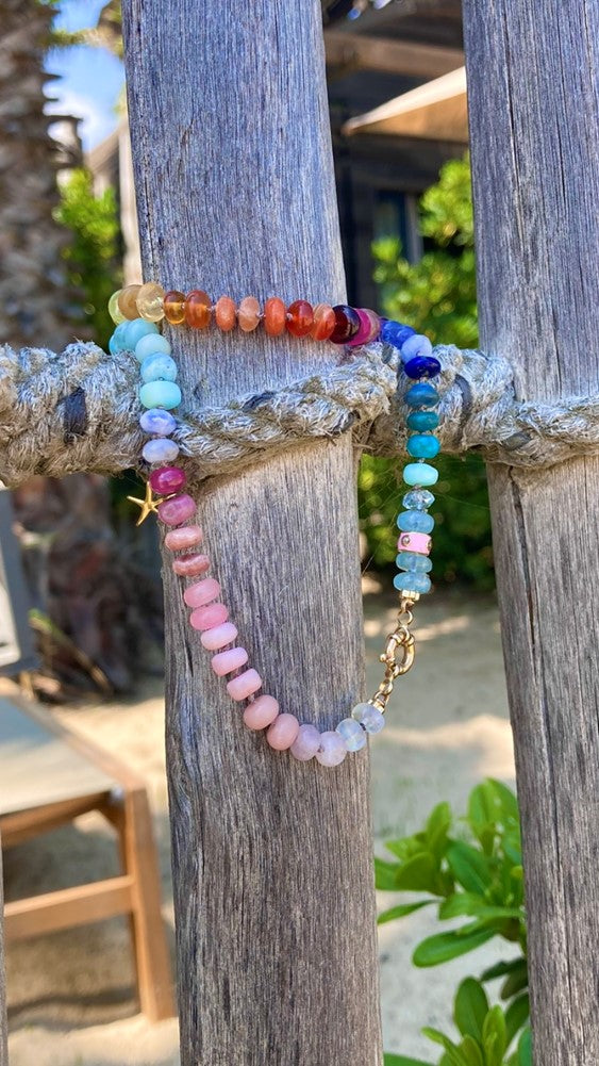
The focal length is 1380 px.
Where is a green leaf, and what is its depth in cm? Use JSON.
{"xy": [475, 907], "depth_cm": 85.7}
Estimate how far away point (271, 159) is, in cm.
62.9
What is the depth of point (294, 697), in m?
0.641
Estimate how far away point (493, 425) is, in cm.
67.1
